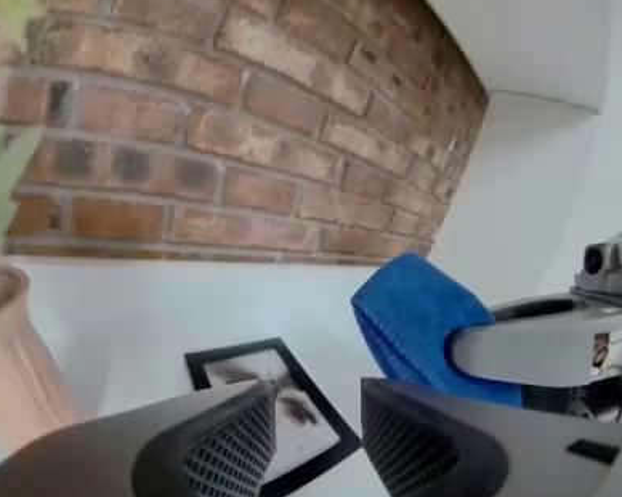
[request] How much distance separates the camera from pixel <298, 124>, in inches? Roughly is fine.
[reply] Somewhere near 12 inches.
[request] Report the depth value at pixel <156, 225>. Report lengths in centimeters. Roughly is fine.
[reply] Close to 27 centimeters.
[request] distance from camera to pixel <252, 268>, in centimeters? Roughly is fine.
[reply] It's roughly 28 centimeters from the lens.
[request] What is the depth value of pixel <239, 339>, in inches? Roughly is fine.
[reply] Looks like 11 inches.
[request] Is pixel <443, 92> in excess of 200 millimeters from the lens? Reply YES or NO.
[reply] YES
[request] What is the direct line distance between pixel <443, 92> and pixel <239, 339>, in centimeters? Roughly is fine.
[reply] Best guess: 60 centimeters.
